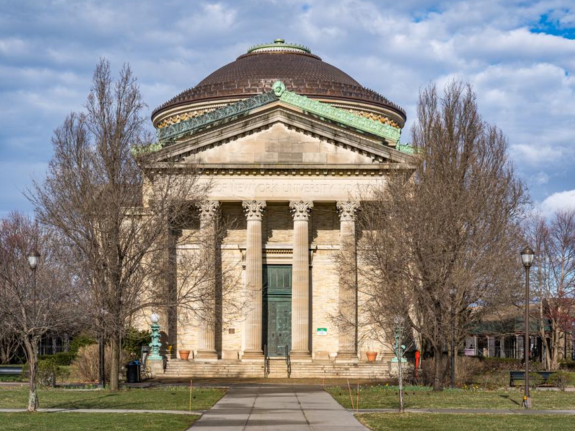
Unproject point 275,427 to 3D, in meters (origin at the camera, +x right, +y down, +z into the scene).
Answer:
(-0.29, 5.03, 20.30)

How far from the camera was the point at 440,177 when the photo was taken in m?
37.7

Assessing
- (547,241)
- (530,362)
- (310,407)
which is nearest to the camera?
(310,407)

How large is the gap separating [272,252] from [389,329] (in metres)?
10.4

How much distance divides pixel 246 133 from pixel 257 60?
56.0 ft

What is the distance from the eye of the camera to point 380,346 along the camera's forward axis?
46046 mm

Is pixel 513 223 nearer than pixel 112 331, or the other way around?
pixel 112 331

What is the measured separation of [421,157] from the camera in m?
39.3

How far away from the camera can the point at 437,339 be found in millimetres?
33794

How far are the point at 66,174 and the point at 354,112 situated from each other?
85.0 feet

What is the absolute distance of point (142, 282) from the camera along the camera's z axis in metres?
32.7

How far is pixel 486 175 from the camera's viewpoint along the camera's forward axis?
3888 centimetres

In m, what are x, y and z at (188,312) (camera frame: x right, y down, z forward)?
(-4.88, 4.81, 42.31)

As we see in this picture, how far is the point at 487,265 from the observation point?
3482cm

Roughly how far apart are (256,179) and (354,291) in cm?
775

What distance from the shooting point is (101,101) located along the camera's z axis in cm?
3280

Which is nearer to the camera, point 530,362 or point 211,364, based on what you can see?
point 211,364

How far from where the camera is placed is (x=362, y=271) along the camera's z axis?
40726mm

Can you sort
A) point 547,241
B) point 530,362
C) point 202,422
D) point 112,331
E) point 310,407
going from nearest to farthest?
point 202,422 → point 310,407 → point 112,331 → point 530,362 → point 547,241

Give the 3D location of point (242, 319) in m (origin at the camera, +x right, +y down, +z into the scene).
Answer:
(-2.41, 5.54, 45.85)

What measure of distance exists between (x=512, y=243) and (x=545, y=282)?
31.1m

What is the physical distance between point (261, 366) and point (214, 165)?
10434 mm

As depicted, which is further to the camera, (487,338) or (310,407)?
(487,338)
